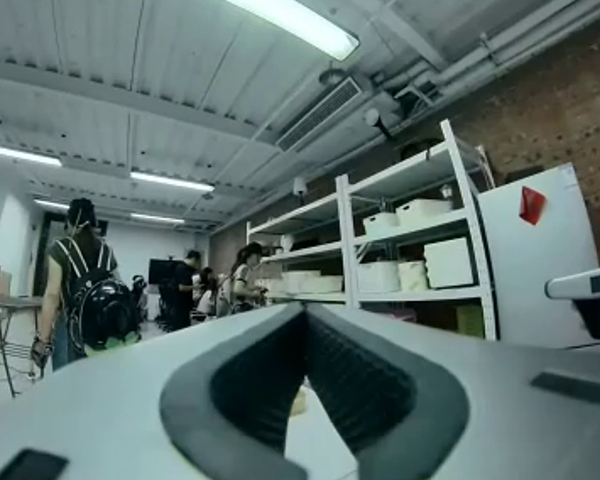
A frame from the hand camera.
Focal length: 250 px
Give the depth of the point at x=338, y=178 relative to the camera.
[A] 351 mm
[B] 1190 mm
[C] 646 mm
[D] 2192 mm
[D]
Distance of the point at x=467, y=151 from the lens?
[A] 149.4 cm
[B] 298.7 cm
[A]
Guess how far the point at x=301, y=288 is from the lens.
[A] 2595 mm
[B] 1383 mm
[A]
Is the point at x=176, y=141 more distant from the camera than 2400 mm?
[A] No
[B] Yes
[B]
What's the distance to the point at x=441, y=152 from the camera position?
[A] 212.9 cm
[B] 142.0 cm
[B]
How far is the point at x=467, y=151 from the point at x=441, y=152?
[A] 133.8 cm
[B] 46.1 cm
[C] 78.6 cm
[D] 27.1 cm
[D]
